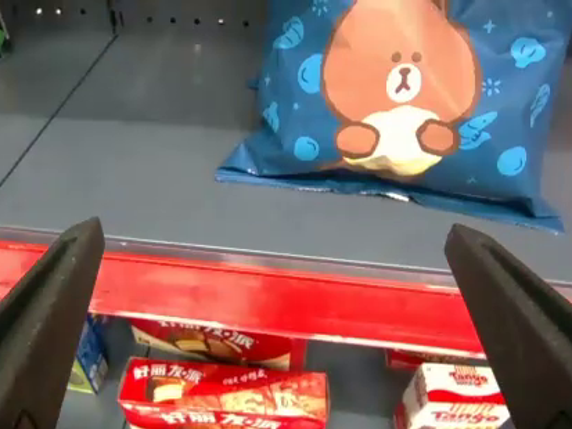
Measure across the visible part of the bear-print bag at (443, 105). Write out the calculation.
Real size: about 17.2 cm
Edges: (260, 92), (550, 114)
Size in pixels = sqrt((550 - 260)^2 + (114 - 92)^2) = 291 px
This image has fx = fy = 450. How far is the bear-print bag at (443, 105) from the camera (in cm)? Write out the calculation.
Distance from the camera = focal length * real size / size in pixels = 450 * 17.2 / 291 = 26.6 cm
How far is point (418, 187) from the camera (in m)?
0.30
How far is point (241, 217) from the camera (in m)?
0.29
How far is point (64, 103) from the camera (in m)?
0.38
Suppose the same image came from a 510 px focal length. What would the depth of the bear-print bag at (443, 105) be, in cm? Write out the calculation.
Distance from the camera = focal length * real size / size in pixels = 510 * 17.2 / 291 = 30.1 cm
